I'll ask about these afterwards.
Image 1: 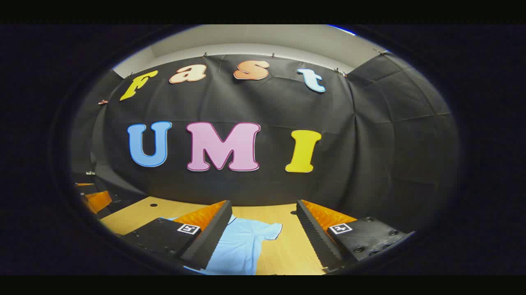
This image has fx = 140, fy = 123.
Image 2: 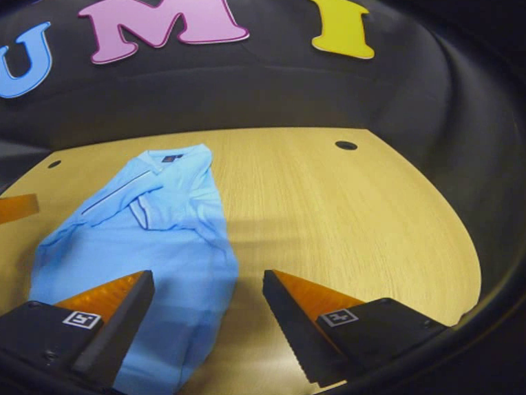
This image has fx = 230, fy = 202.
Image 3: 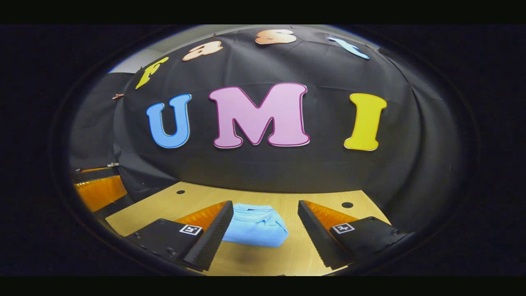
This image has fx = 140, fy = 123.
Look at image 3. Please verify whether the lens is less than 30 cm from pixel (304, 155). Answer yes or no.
No
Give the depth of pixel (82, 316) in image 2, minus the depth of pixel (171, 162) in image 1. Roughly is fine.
-52 cm
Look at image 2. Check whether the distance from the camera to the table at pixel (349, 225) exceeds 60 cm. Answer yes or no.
No
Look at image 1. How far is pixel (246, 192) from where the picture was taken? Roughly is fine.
68 cm
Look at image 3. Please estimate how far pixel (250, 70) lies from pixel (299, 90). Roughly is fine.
20 cm
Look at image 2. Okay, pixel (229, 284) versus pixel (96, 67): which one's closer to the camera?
Pixel (229, 284)
